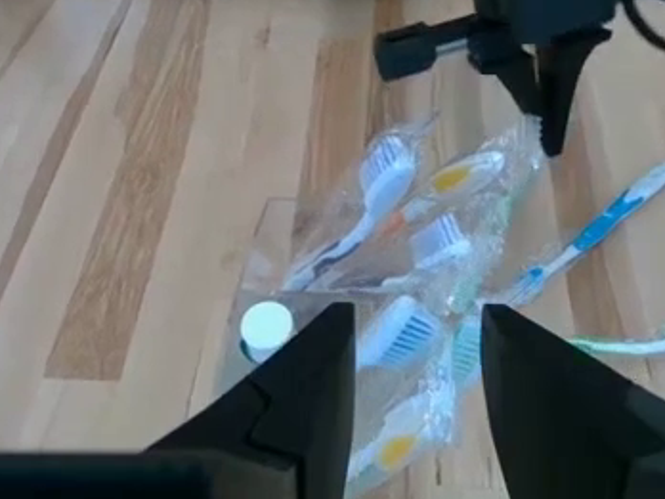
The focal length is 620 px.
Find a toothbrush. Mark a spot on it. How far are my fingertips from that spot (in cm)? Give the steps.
Where the fingertips would meet: at (420, 327), depth ≈ 10.9 cm
Toothbrush: at (400, 333), depth ≈ 17.8 cm
Forward = object depth − fingertip depth = 17.8 − 10.9 = 6.9 cm
Right of the fingertips ≈ 0.1 cm
Down from the fingertips ≈ 1.3 cm
Straight-line distance = √(forward² + right² + down²) = √(6.9² + 0.1² + 1.3²) = 7.0 cm
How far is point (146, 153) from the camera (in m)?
0.446
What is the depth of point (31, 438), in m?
0.331
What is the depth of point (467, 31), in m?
0.347
